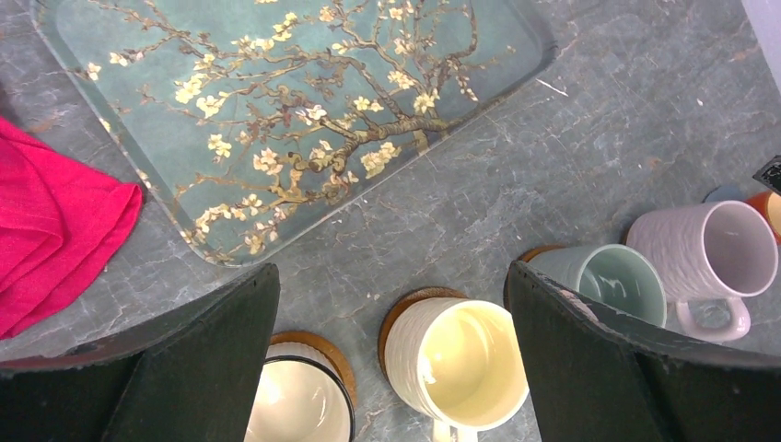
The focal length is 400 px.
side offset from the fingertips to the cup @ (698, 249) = Right 27 cm
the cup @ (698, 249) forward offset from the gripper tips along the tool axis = 12 cm
